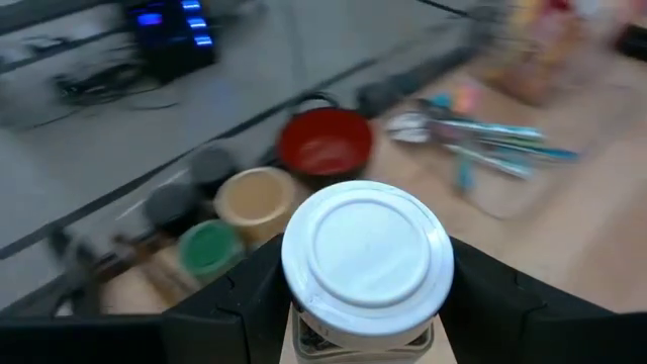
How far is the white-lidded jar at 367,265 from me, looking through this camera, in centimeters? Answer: Somewhere near 7.8 cm.
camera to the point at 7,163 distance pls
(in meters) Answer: The depth is 1.711 m.
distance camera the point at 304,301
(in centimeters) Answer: About 7.5 cm from the camera.
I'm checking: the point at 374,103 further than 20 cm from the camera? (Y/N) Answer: Y.
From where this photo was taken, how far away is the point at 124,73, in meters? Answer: Close to 1.841 m.
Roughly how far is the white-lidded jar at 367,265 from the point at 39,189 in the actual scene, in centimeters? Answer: That's roughly 205.2 cm.
